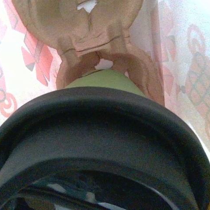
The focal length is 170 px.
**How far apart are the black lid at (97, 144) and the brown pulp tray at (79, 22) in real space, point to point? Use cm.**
About 16.9 cm apart.

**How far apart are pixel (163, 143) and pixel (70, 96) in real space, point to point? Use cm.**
About 3.9 cm apart.

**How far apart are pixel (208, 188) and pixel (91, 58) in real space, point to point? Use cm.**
About 16.9 cm apart.

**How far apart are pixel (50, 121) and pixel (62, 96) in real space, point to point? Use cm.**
About 1.2 cm apart.

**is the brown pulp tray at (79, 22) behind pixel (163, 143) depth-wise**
Yep

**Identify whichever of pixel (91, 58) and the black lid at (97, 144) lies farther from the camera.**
The farther one is pixel (91, 58).

